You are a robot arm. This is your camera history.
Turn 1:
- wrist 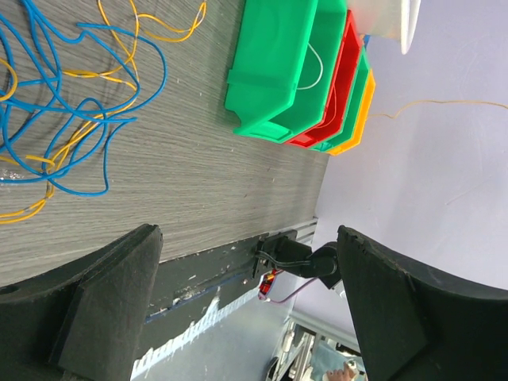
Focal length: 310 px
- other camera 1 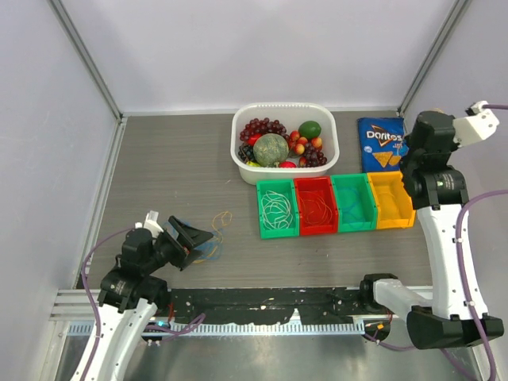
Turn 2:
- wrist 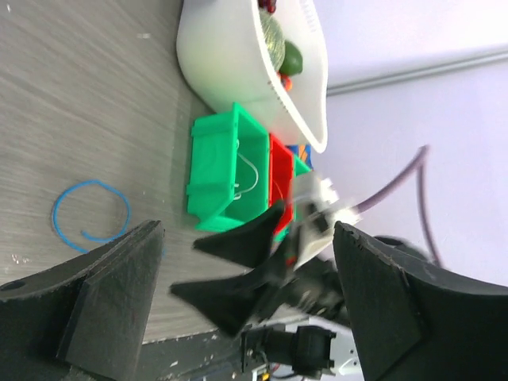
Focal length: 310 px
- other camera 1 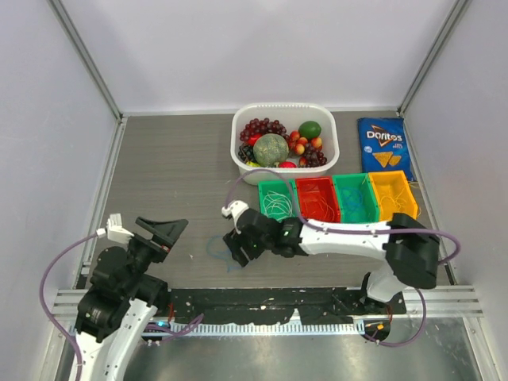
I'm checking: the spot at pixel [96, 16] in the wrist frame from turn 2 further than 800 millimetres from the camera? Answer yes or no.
no
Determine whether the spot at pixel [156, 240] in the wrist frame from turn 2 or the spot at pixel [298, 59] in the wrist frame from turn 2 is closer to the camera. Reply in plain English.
That's the spot at pixel [156, 240] in the wrist frame from turn 2.
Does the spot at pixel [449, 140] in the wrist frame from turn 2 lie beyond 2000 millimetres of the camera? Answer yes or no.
no
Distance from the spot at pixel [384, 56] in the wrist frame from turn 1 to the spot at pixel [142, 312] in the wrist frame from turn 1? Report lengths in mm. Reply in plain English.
Straight line: 904 millimetres.
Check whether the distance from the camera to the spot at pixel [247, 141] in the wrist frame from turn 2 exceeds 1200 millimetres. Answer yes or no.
no
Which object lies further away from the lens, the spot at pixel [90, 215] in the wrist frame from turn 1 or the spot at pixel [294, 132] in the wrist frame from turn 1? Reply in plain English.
It's the spot at pixel [294, 132] in the wrist frame from turn 1.
